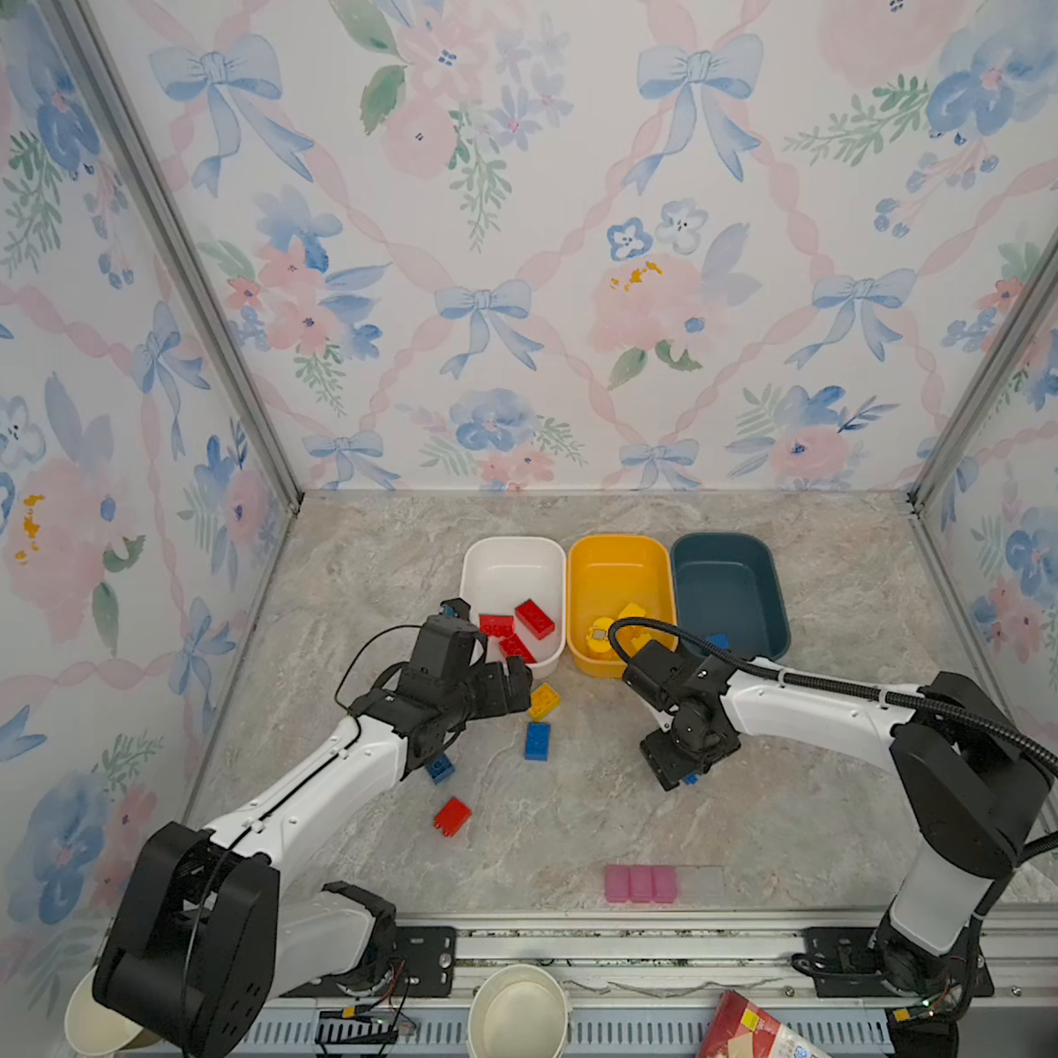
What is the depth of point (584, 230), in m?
0.904
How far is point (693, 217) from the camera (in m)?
0.890
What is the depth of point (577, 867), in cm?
82.4
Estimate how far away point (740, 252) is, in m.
0.930
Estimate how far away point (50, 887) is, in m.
0.684
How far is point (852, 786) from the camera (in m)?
0.889
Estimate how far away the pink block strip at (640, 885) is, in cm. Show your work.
Endpoints: (604, 885), (677, 885)
Actual size ≈ 9.1 cm
Size in pixels = 677 − 604 = 73 px
Focal length ≈ 660 px
Distance from the camera = focal length × actual size ÷ size in pixels = 660 × 9.1 ÷ 73 = 82.3 cm
